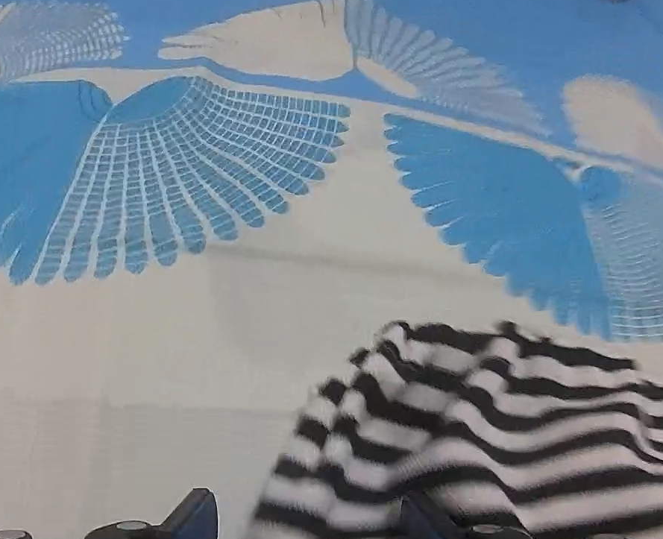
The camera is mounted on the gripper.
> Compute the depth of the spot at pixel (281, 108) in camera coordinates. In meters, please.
About 0.328 meters from the camera.
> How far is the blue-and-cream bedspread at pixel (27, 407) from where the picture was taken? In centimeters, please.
19.4 centimeters from the camera.
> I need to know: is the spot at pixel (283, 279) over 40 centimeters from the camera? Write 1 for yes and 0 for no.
0
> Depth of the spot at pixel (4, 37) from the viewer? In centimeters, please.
36.1 centimeters, roughly.
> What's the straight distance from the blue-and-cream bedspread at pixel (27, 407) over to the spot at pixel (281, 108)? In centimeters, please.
Approximately 22.2 centimeters.
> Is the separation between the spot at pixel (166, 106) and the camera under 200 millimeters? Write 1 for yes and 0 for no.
0
